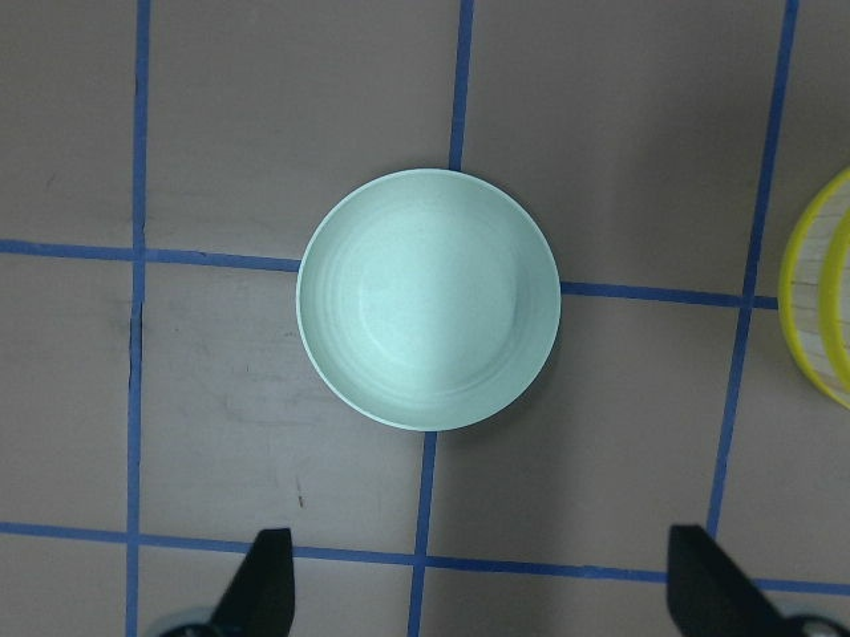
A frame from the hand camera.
Would you mind estimating how wide the pale green plate is? (in metres)
0.198 m
Camera distance of the pale green plate? (in metres)
0.485 m
